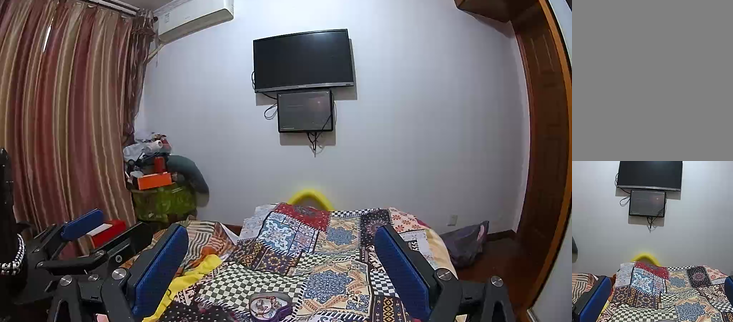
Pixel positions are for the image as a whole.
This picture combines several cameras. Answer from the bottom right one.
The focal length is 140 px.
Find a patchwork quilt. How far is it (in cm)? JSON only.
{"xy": [686, 307], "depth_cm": 54.2}
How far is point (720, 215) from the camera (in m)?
1.655
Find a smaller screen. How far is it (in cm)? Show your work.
Location: (648, 203)
Opposite edges: (629, 202), (664, 204)
Span in the image = √((664 - 629)² + (204 - 202)²) = 35 px
Real span ≈ 38.6 cm
Depth = focal length · real span / span in the image = 140 · 38.6 / 35 = 154.4 cm
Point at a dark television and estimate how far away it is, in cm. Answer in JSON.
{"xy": [650, 171], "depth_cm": 142.3}
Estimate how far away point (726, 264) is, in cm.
177.0
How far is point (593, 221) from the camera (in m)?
1.489
